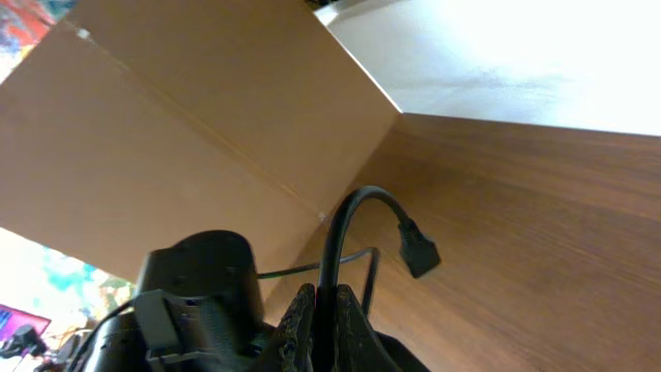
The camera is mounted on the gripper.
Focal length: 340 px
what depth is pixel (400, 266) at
74 centimetres

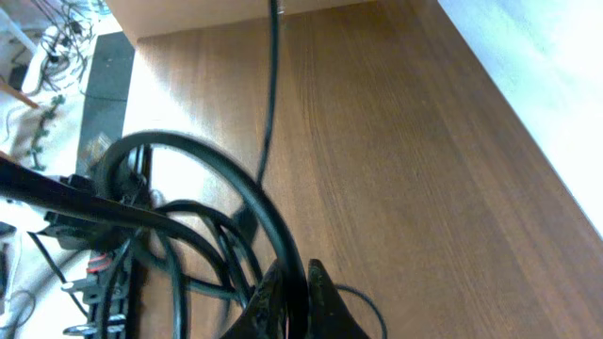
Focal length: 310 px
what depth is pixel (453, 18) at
76 centimetres

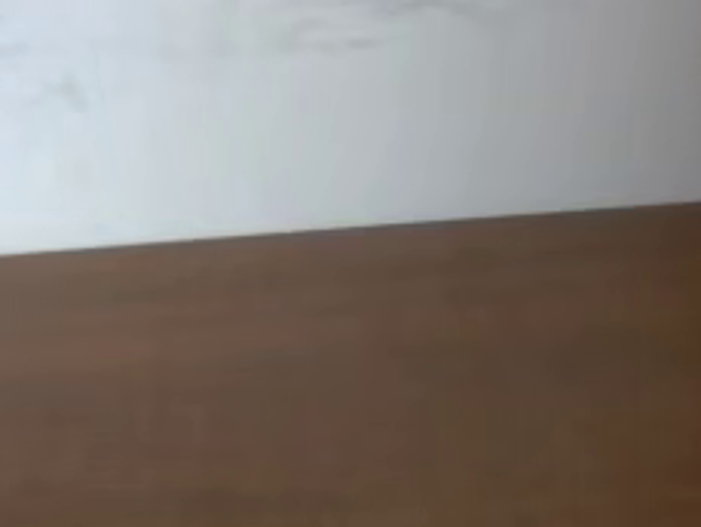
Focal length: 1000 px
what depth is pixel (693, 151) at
64 centimetres

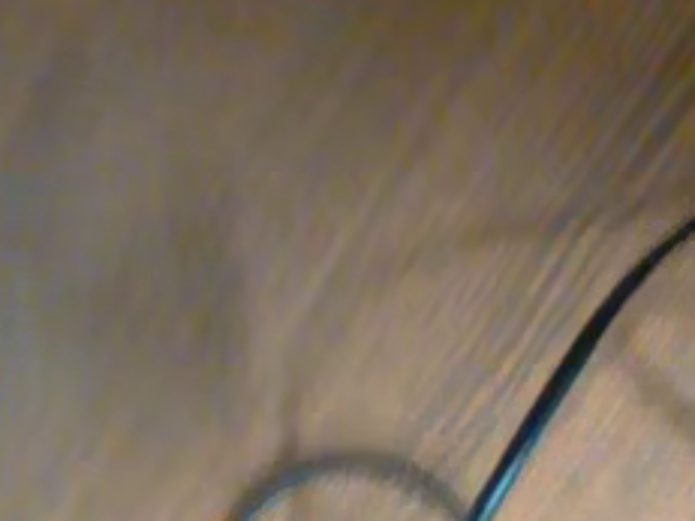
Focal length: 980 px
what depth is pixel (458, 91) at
40 centimetres

